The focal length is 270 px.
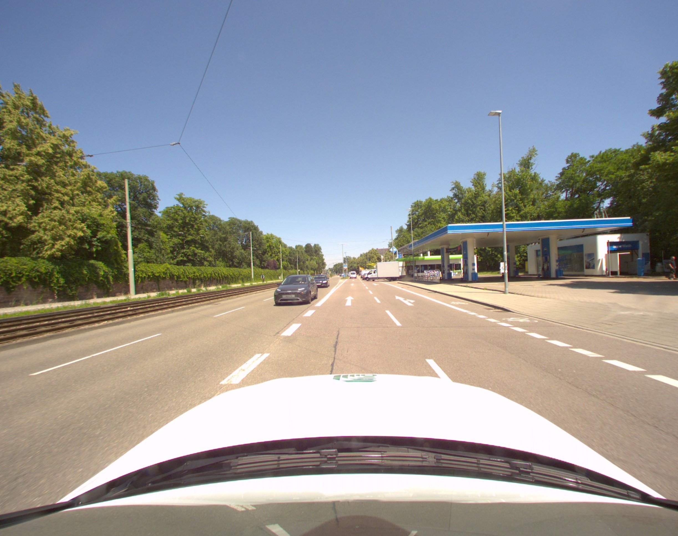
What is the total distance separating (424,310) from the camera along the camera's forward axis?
1048 centimetres

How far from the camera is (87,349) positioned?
6.24 meters

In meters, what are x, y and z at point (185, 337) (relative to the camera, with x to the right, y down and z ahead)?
(-3.83, 1.74, 6.94)

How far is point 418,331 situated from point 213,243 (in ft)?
192

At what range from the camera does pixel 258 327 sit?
7953mm

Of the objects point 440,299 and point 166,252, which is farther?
point 166,252

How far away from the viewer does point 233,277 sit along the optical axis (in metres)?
48.4

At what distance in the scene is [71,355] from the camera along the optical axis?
5765 mm

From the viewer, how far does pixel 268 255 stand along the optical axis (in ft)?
256

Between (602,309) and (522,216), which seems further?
(522,216)

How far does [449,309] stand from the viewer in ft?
35.0

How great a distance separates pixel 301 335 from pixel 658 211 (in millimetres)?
38742

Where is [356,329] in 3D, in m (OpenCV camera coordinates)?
(0.49, 1.61, 7.13)

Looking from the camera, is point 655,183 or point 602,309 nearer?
point 602,309

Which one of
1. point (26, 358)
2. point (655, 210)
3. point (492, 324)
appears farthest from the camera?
point (655, 210)

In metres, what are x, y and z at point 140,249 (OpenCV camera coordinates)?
(-23.51, -2.17, 33.26)

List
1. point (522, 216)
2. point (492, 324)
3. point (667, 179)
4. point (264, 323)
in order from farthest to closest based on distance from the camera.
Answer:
point (522, 216)
point (667, 179)
point (264, 323)
point (492, 324)

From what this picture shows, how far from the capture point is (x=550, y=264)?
92.7 feet

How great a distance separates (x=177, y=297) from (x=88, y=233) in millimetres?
8173

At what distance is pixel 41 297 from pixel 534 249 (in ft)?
173

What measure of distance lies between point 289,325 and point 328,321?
4.06ft

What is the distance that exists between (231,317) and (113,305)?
12.9 m

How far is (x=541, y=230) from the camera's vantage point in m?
24.7
